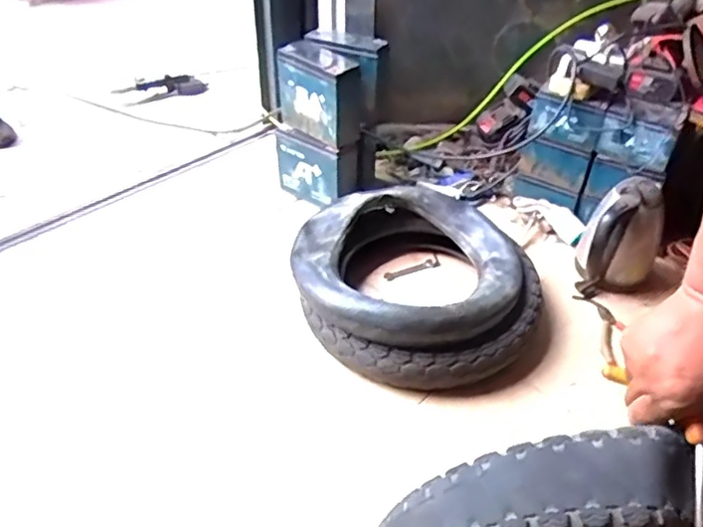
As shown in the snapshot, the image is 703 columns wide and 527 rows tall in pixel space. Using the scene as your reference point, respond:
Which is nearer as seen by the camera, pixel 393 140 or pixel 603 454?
pixel 603 454

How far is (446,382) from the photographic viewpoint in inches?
38.14

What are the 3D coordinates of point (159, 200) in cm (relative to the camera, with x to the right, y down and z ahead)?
(-45.0, -14.9, 146.0)

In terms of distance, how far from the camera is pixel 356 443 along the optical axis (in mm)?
1102

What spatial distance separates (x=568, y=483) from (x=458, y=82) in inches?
49.77

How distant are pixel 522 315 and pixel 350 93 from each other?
1.912ft

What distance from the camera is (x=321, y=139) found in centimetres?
129.2

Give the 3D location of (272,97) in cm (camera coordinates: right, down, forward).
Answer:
(-19.7, -42.4, 155.2)

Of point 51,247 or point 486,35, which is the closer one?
point 51,247

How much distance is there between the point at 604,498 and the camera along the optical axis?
412 millimetres

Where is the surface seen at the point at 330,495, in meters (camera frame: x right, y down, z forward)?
(-0.034, 0.399, 1.022)

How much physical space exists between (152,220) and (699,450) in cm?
123.7

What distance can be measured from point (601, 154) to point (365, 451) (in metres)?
0.79

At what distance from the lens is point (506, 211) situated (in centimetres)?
140.9

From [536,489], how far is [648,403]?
4.59 inches

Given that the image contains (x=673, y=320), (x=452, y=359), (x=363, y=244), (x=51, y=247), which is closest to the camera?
(x=673, y=320)

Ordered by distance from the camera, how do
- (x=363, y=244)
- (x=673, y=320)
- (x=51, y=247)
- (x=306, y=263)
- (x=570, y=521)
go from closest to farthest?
(x=570, y=521) → (x=673, y=320) → (x=306, y=263) → (x=363, y=244) → (x=51, y=247)

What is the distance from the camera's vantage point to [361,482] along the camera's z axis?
1051mm

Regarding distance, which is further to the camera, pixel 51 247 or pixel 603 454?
pixel 51 247

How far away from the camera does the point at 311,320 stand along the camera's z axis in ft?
3.45

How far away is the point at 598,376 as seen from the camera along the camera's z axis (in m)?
1.02

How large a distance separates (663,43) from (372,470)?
1129 mm

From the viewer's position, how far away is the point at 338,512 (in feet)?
3.33
